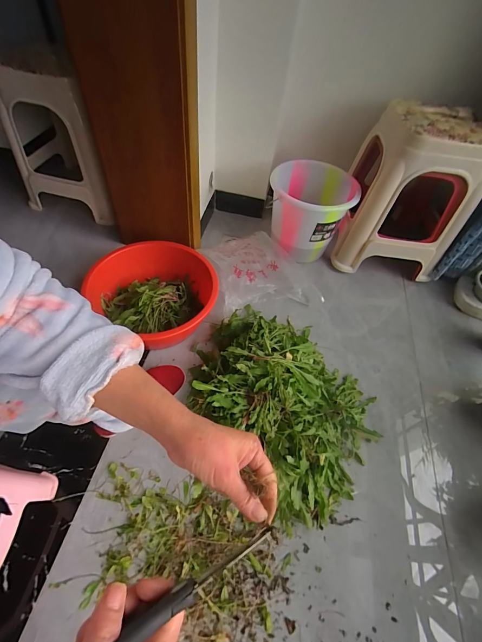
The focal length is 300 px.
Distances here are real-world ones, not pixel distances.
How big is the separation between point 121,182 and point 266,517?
3.464ft

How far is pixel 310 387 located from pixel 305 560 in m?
0.35

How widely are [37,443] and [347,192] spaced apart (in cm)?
117.1

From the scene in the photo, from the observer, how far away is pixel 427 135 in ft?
2.71

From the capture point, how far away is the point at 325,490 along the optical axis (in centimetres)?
69.1

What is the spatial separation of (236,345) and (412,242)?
707 millimetres

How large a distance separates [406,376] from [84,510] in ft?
2.94

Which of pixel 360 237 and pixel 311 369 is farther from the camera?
pixel 360 237

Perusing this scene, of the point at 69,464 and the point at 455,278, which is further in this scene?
the point at 455,278

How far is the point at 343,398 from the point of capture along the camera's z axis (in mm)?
831

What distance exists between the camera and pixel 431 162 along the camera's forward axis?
0.85 meters

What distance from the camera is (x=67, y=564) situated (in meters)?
0.59

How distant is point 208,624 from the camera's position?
55.0 cm

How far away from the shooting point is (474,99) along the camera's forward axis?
1106 millimetres

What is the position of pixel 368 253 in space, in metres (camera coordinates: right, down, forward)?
(0.446, -0.238, 1.056)

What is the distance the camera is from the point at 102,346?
0.29 m

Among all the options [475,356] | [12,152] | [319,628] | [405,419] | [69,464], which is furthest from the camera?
[12,152]

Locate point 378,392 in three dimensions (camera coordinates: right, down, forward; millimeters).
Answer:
(389, 201, 852)

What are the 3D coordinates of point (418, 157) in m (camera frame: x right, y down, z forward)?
(0.495, -0.456, 0.841)

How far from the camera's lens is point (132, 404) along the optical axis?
295mm

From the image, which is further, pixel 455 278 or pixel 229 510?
pixel 455 278

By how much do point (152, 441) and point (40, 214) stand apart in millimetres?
1013

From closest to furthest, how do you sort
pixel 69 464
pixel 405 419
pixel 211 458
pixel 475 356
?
1. pixel 211 458
2. pixel 69 464
3. pixel 405 419
4. pixel 475 356
